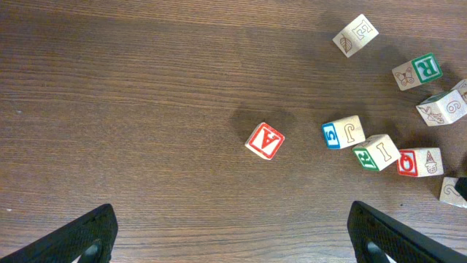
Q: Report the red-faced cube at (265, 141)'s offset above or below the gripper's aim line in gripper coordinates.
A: 4.7 cm down
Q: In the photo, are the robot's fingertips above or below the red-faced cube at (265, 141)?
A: Below
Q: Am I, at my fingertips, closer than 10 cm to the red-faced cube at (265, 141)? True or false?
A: False
